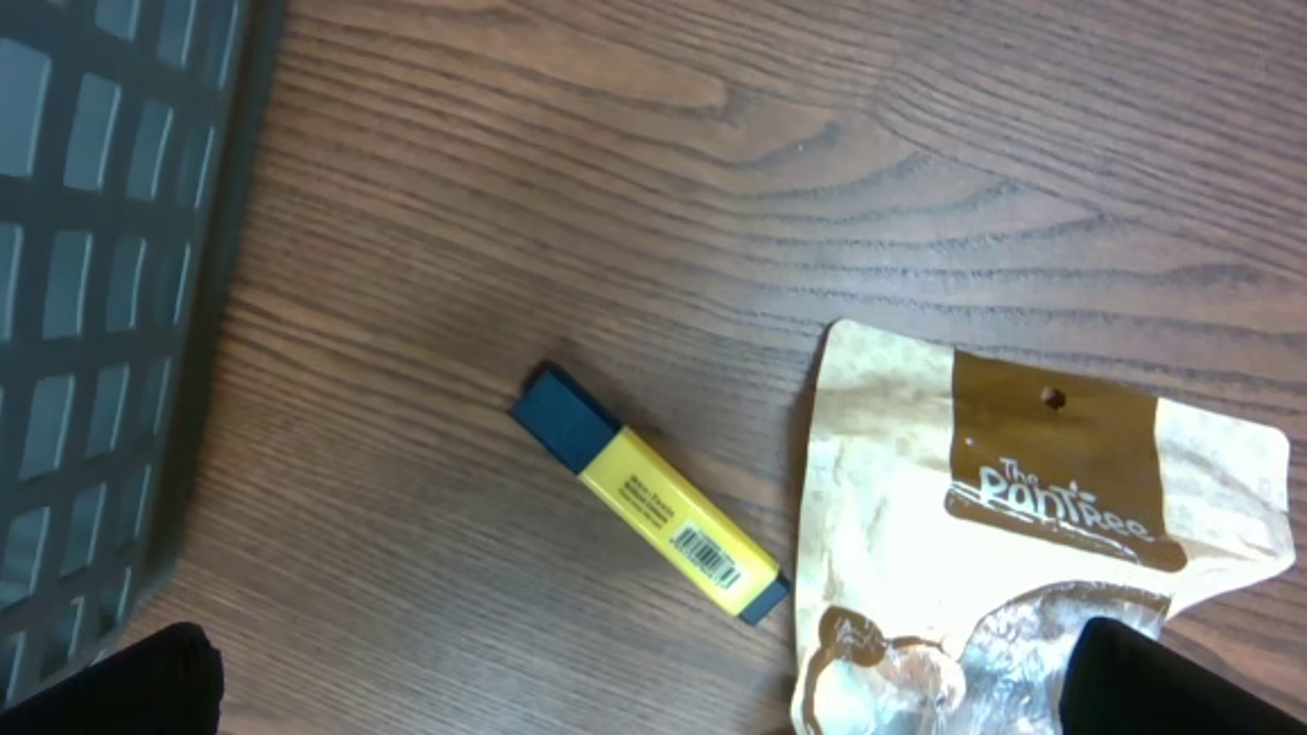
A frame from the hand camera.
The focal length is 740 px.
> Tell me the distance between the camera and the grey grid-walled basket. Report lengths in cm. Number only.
15.6
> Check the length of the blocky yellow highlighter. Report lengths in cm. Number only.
11.4
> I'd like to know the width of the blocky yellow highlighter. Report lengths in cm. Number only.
2.4
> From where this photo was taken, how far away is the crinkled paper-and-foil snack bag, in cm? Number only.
22.5
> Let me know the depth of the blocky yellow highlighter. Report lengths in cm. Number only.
25.1
